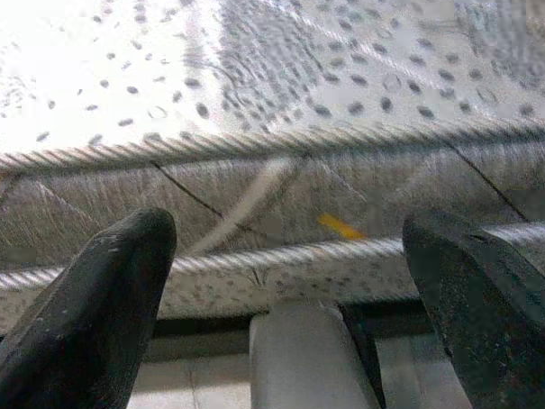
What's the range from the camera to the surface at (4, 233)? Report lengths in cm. 16.6 cm
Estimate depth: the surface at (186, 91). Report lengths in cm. 15.6 cm
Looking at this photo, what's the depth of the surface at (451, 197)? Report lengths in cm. 17.1 cm
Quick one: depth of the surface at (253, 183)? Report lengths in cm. 15.3 cm
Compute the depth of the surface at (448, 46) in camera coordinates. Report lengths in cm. 17.7 cm
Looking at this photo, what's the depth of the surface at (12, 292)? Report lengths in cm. 18.6 cm
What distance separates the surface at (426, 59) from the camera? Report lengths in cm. 17.3 cm
